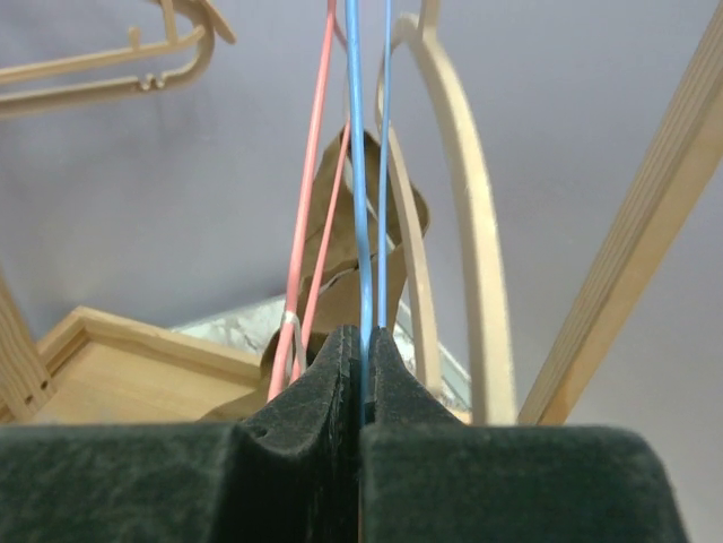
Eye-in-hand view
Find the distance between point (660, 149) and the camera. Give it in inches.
9.1 in
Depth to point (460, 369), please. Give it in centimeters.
68.9 cm
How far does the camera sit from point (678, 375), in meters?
0.403 m
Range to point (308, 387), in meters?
0.096 m
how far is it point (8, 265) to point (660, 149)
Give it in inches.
25.6 in
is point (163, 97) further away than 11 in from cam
yep
